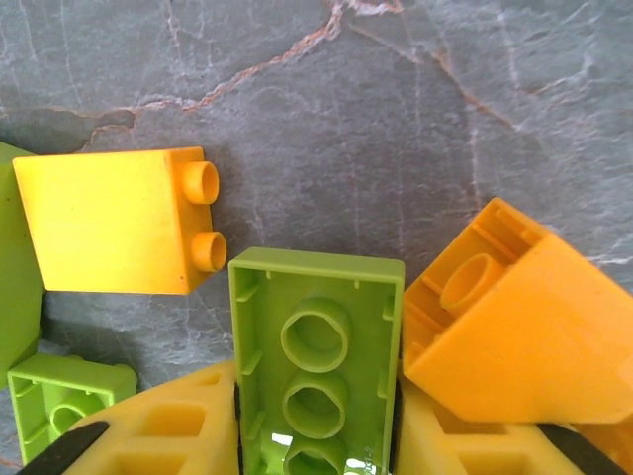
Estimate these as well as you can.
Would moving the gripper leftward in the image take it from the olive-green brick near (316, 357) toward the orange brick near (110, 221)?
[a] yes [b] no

a

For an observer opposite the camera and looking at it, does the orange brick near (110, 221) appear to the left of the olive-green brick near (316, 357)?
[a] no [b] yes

a

